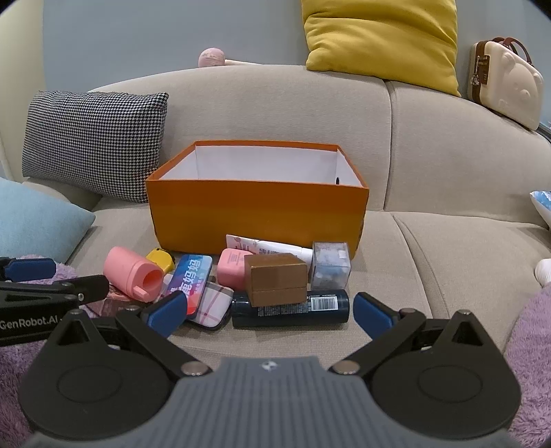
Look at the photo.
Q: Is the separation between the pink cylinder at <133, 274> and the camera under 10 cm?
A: no
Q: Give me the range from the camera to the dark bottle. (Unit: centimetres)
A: 27.5 cm
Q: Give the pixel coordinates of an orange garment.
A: I can't tell, because I don't see any orange garment.
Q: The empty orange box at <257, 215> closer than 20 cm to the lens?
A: no
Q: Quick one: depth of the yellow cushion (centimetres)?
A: 41.0 cm
